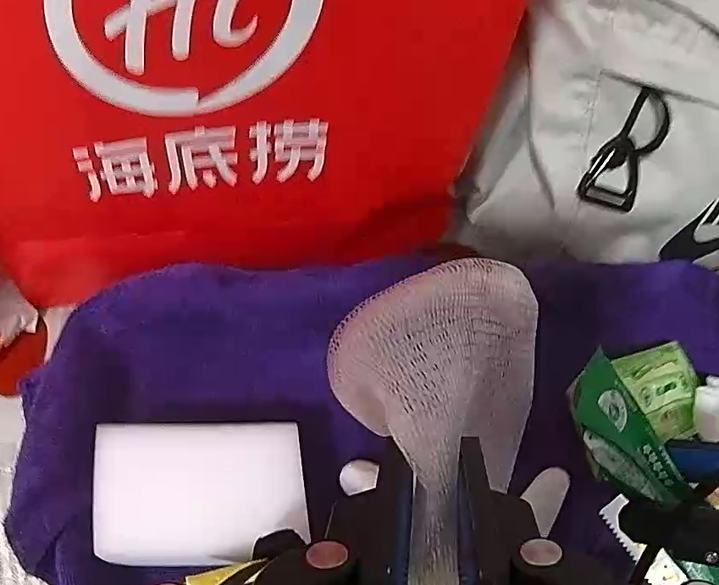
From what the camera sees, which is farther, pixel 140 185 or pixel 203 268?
pixel 203 268

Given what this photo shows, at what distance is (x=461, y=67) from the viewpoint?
16.9cm

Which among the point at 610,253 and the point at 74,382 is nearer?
the point at 74,382

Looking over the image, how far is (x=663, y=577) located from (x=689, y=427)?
0.08m

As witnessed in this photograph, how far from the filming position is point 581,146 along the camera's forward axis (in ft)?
0.73

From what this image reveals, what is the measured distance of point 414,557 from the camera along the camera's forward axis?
111mm

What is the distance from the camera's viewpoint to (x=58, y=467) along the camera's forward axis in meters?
0.16

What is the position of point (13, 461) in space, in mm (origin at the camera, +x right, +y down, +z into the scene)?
(-166, 75, 196)

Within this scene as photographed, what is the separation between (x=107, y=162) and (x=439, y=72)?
0.403ft

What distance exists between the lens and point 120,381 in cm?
20.0

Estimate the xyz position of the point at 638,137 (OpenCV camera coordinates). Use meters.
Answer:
(0.131, -0.077, 0.216)

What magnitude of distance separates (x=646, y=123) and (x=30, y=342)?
32.4 centimetres

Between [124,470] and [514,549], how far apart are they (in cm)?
14.5

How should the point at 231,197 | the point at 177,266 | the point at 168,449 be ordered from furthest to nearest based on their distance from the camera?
the point at 177,266, the point at 231,197, the point at 168,449

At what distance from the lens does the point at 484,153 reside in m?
0.25

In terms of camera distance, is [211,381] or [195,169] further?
[211,381]

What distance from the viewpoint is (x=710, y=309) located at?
24.7cm

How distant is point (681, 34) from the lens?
188 millimetres

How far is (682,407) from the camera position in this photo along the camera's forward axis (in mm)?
215

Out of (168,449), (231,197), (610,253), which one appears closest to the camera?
(168,449)

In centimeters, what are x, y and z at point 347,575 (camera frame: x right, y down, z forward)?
(-0.3, 4.3, 7.1)

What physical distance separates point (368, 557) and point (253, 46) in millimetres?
142

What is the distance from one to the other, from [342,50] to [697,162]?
19.1 centimetres
